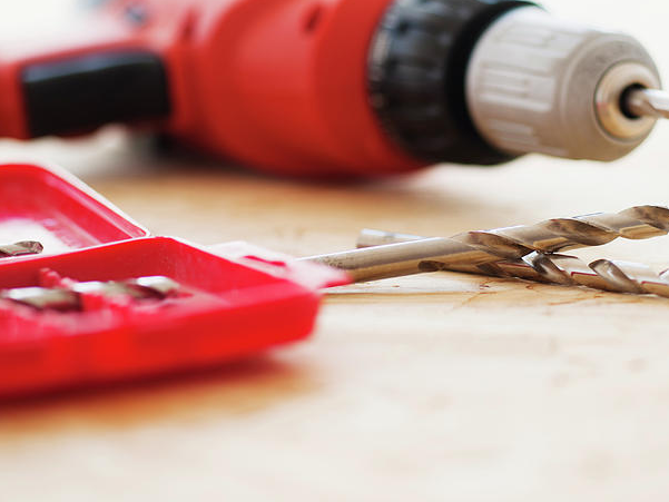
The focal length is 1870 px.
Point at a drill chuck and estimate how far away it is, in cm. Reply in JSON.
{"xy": [557, 87], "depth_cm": 46.7}
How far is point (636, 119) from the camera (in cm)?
47.0
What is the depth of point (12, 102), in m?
0.568
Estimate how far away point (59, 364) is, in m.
0.350
